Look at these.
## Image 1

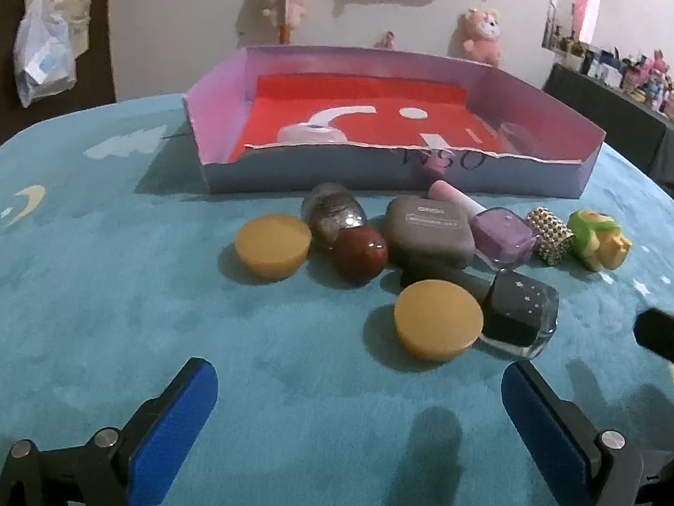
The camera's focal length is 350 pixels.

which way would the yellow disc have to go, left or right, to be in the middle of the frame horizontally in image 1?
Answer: Left.
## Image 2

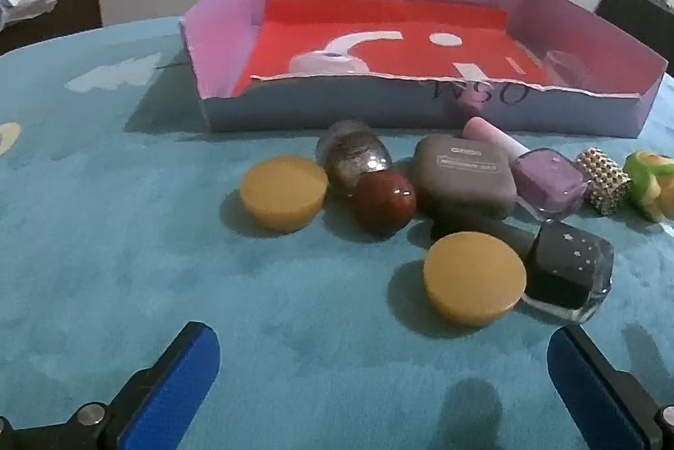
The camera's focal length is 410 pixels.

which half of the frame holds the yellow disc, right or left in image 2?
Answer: Right.
